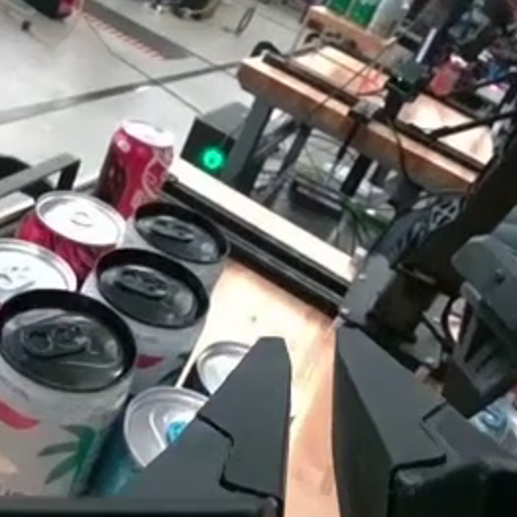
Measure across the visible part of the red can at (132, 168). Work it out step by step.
Physical size ≈ 6.2 cm
Edge pixels: (106, 159), (164, 180)
Size in pixels = √((164 − 106)² + (180 − 159)²) = 62 px
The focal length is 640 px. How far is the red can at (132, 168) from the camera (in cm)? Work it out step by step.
Distance from the camera = focal length × physical size / size in pixels = 640 × 6.2 / 62 = 64.0 cm
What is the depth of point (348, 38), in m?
2.08
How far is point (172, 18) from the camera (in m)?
5.43
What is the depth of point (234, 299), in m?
0.70
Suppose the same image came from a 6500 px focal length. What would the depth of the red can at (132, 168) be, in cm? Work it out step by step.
Distance from the camera = focal length × physical size / size in pixels = 6500 × 6.2 / 62 = 650.0 cm
